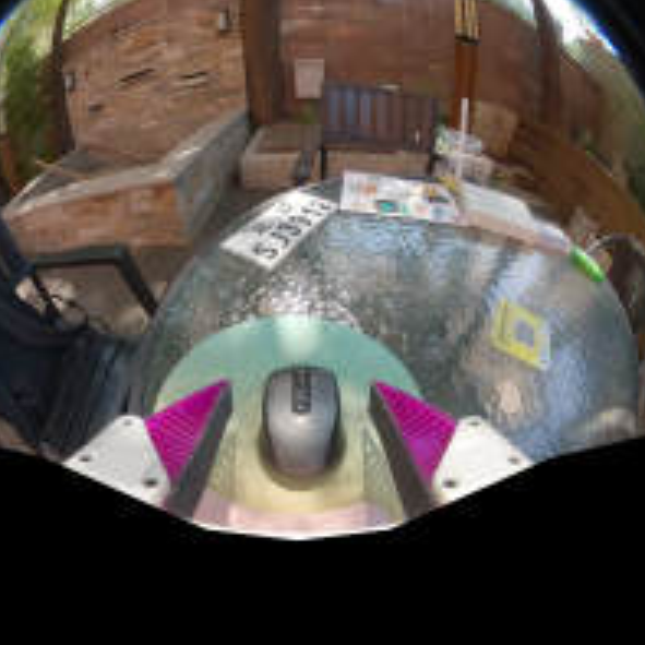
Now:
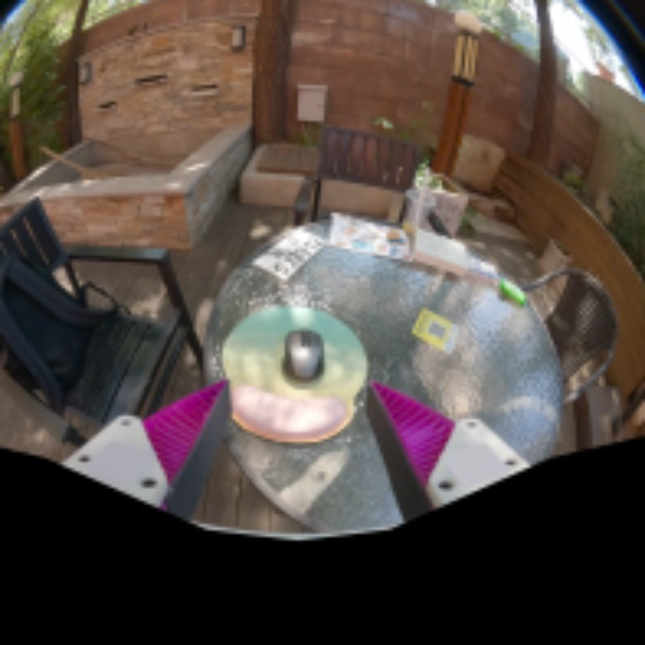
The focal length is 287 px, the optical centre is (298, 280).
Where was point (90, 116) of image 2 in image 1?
[80, 121]
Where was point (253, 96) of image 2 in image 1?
[246, 77]
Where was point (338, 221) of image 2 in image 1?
[352, 177]
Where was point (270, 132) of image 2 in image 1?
[268, 113]
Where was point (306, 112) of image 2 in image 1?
[305, 89]
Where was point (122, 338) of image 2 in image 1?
[93, 358]
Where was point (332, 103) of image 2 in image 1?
[331, 77]
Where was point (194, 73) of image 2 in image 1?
[181, 63]
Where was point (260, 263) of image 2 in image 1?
[231, 245]
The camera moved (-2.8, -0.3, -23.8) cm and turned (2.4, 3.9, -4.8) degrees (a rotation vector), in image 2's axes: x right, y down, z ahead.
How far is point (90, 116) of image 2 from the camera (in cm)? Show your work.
In image 1: (80, 121)
Lens distortion: too large to triangulate
Depth by eye ≈ 256.4 cm
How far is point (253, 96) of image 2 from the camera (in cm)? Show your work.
In image 1: (246, 77)
Lens distortion: too large to triangulate
Depth by eye ≈ 263.5 cm
